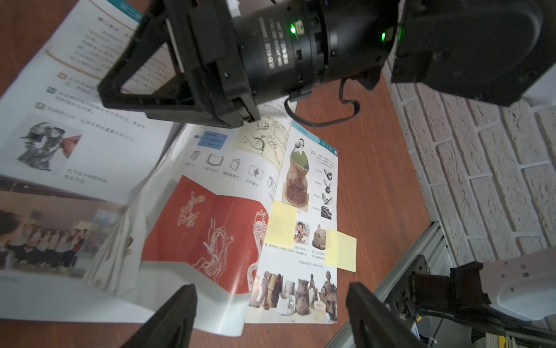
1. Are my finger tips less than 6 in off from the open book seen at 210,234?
yes
